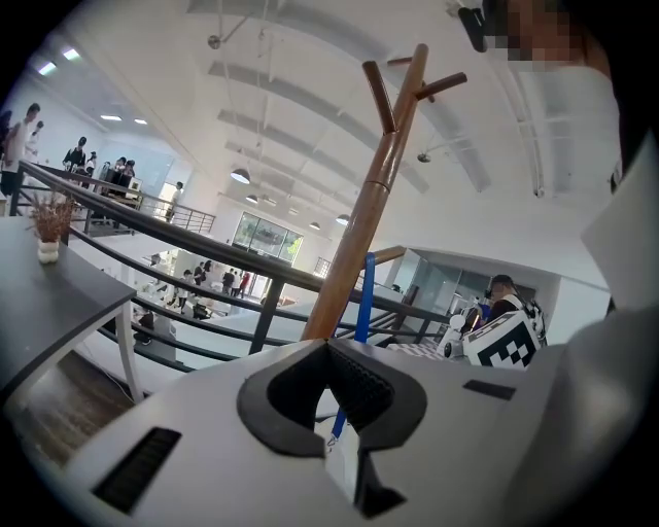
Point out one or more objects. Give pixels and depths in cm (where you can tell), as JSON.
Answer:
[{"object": "pole", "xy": [355, 248], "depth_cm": 15.8}, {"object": "strap", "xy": [368, 293]}]

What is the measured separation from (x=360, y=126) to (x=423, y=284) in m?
4.863

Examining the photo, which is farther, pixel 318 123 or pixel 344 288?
pixel 318 123

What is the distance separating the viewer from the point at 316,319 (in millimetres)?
161

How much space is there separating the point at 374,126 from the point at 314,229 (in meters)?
4.705

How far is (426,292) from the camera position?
460.6cm

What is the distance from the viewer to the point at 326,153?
357.9 centimetres

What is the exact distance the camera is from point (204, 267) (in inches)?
208.69

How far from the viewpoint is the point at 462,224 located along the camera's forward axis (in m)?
2.621

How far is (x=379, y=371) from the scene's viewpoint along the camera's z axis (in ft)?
0.199

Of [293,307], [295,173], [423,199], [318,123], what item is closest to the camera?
[293,307]

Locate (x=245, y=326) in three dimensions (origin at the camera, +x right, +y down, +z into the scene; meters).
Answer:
(-1.181, 0.953, 2.044)

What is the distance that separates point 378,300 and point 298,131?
4.084 metres

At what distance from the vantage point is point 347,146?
3.094 m

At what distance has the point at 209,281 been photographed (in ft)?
17.501

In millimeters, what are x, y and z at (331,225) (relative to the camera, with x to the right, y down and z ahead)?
(233, -1604, 6673)

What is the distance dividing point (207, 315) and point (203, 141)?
15.841 feet

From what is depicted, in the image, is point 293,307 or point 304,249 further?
point 304,249
